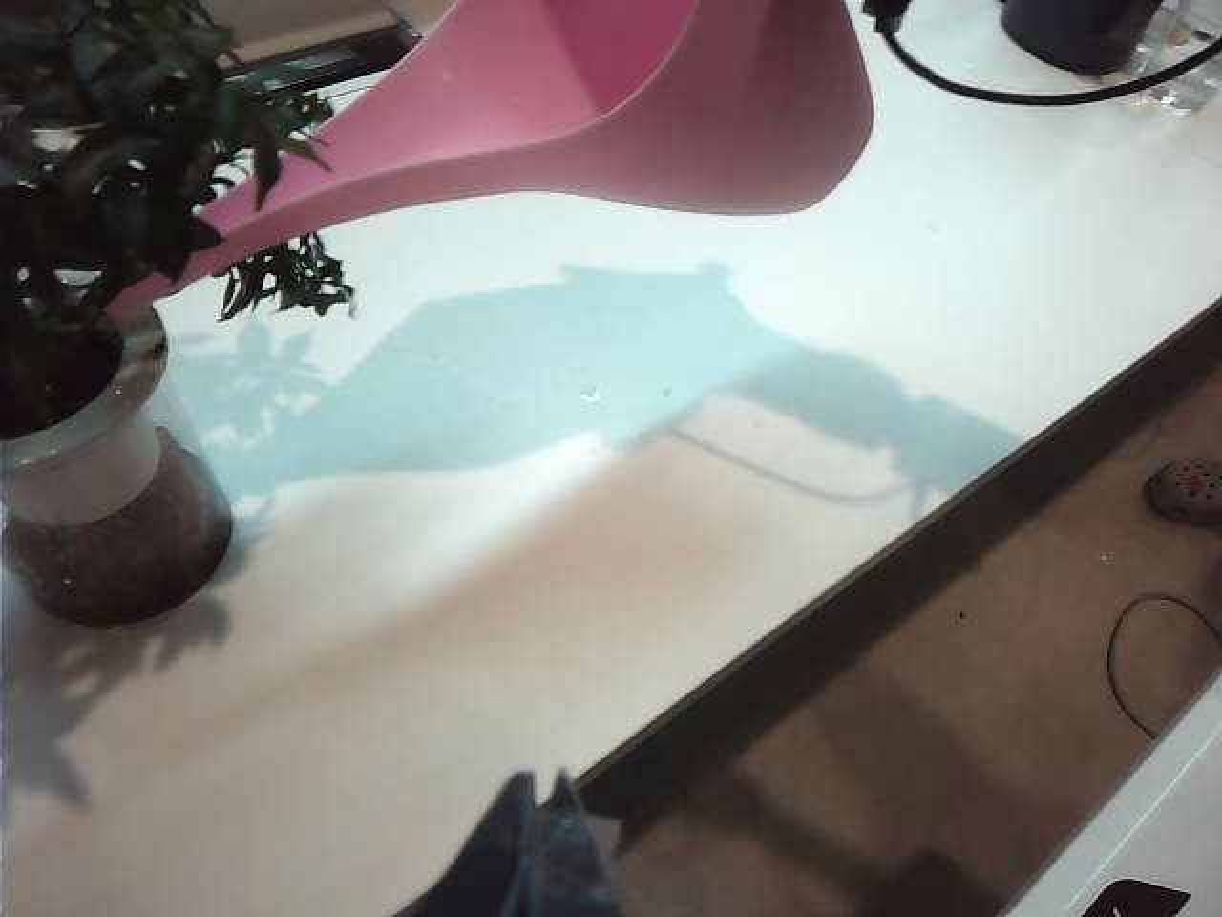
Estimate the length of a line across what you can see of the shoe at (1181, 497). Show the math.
True size ≈ 10.6 cm
Opposite edges: (1181, 461), (1181, 522)
Size in the image = 522 − 461 = 61 px
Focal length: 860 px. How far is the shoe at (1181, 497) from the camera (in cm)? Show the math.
Depth = focal length × true size / size in the image = 860 × 10.6 / 61 = 149.4 cm
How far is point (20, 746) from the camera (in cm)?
38.5
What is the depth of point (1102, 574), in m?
1.385
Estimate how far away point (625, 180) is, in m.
0.355
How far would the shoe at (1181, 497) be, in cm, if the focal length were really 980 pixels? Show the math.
Depth = focal length × true size / size in the image = 980 × 10.6 / 61 = 170.3 cm
